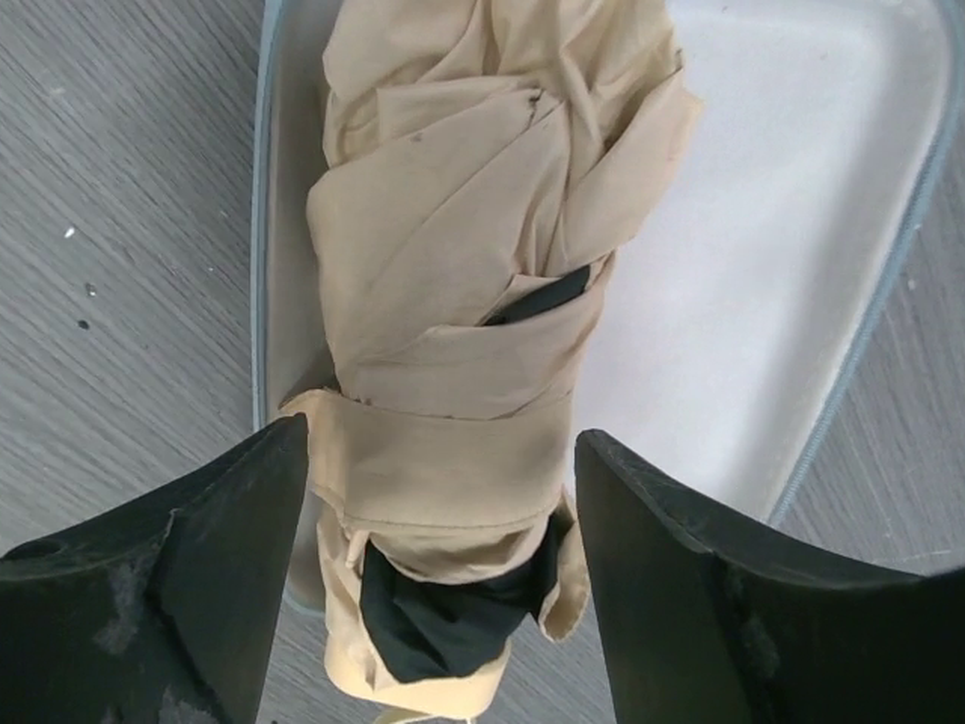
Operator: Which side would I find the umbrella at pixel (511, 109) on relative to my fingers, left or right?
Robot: right
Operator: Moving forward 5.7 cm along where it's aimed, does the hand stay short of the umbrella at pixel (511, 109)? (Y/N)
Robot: N
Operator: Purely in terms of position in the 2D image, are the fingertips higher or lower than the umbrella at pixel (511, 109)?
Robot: lower
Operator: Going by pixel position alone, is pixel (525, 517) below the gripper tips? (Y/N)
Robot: Y
